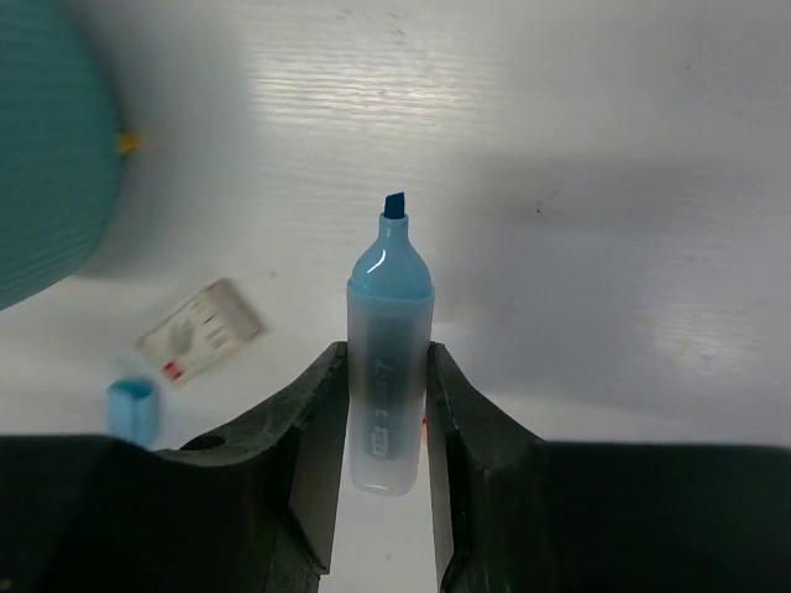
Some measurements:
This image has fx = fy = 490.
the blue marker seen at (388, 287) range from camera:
0.129 meters
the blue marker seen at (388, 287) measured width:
0.023 meters
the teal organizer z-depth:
0.166 meters
